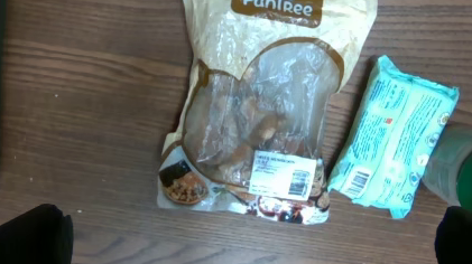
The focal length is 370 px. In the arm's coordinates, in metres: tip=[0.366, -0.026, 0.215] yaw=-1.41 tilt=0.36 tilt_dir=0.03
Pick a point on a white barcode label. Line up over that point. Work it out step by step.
White barcode label: at (281, 175)
Going straight down, the gripper lands at: (228, 117)
Gap right in the picture ≈ 0.041 m
Gap up in the picture ≈ -0.045 m
Picture right, in the arm's axes = (cos(yaw), sin(yaw)) = (cos(-1.41), sin(-1.41)) = (0.160, -0.987)
Picture up, in the arm's axes = (-sin(yaw), cos(yaw)) = (0.987, 0.160)
Move = gap right * picture right + gap up * picture up = 0.041 * (0.160, -0.987) + (-0.045) * (0.987, 0.160) = (-0.038, -0.048) m
New position = tip + move = (0.366, -0.026) + (-0.038, -0.048) = (0.328, -0.074) m
Distance to move = sqrt((-0.038)^2 + (-0.048)^2) = 0.061 m
Already lined up (within 0.02 m)? 0.061 >= 0.02, so no
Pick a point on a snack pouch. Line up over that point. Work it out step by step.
Snack pouch: at (279, 6)
Going straight down, the gripper lands at: (228, 117)
Gap right in the picture ≈ 0.037 m
Gap up in the picture ≈ 0.085 m
Picture right, in the arm's axes = (cos(yaw), sin(yaw)) = (cos(-1.41), sin(-1.41)) = (0.160, -0.987)
Picture up, in the arm's axes = (-sin(yaw), cos(yaw)) = (0.987, 0.160)
Move = gap right * picture right + gap up * picture up = 0.037 * (0.160, -0.987) + 0.085 * (0.987, 0.160) = (0.090, -0.023) m
New position = tip + move = (0.366, -0.026) + (0.090, -0.023) = (0.456, -0.049) m
Distance to move = sqrt(0.090^2 + (-0.023)^2) = 0.093 m
Already lined up (within 0.02 m)? 0.093 >= 0.02, so no
